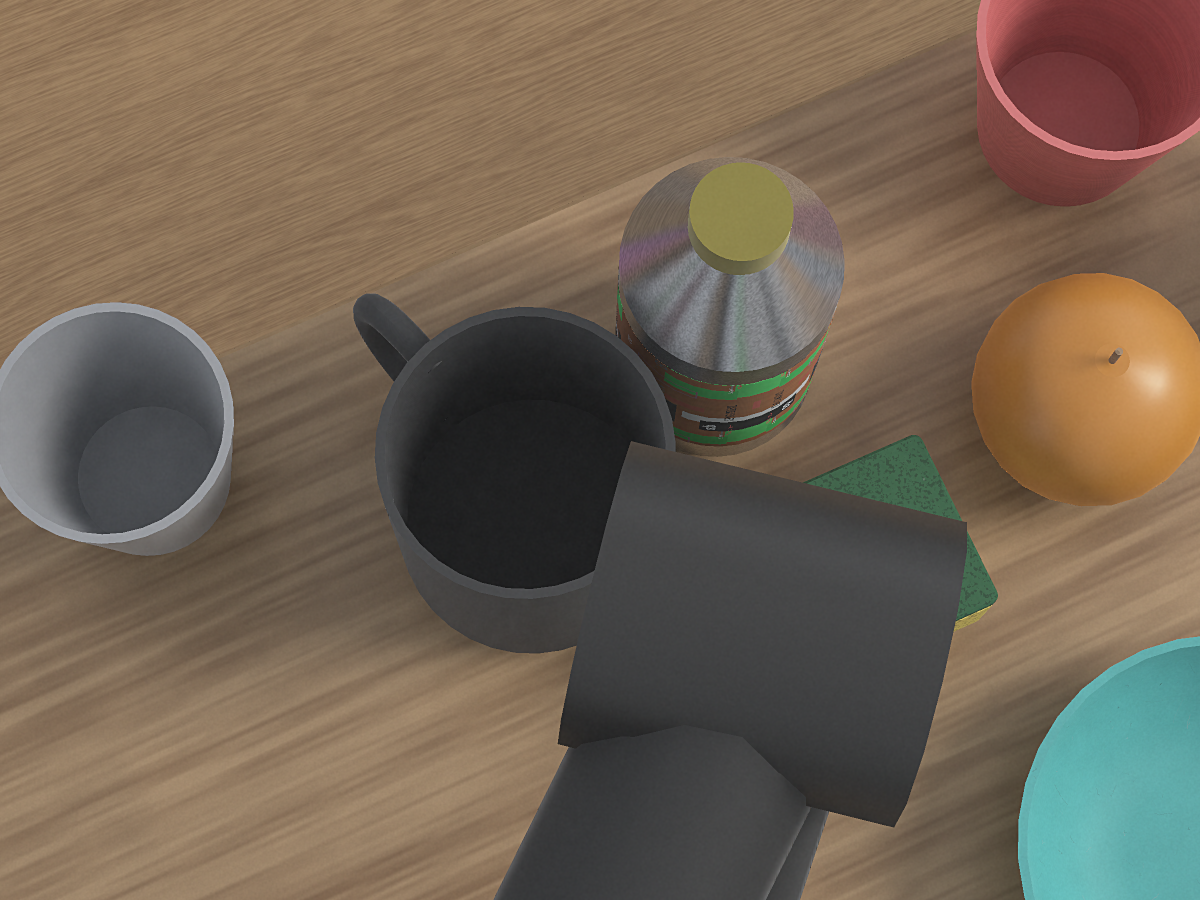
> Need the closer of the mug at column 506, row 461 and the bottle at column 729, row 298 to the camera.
Should be the bottle.
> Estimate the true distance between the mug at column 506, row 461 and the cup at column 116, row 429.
About 13.5 cm.
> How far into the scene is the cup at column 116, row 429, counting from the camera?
Roughly 84.1 cm from the viewpoint.
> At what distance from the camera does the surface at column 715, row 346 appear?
It's roughly 73.4 cm from the lens.
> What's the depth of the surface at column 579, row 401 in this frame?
It's about 83.5 cm away.
